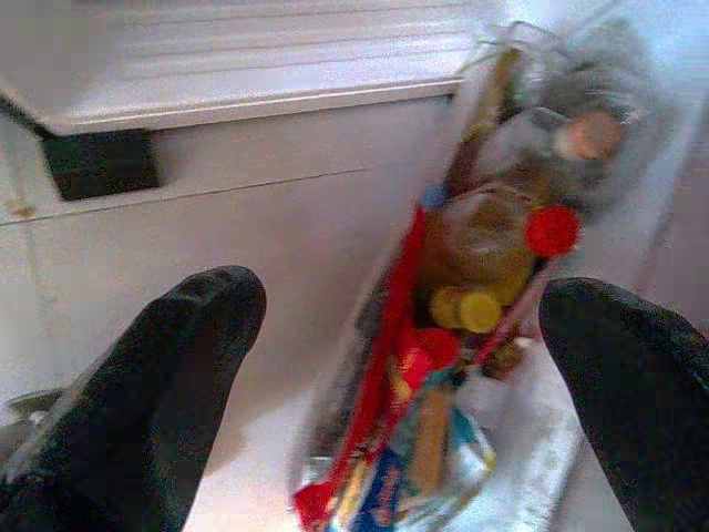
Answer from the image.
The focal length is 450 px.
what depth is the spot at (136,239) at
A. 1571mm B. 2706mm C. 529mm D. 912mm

C. 529mm

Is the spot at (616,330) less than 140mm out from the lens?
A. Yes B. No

A. Yes

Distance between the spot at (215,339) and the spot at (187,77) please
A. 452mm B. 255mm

A. 452mm

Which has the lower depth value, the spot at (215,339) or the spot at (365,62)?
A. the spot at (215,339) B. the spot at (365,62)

A. the spot at (215,339)

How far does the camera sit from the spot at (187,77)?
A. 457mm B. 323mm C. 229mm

A. 457mm

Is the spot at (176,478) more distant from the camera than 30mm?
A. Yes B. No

A. Yes

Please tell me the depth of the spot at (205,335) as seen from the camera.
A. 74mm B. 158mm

A. 74mm

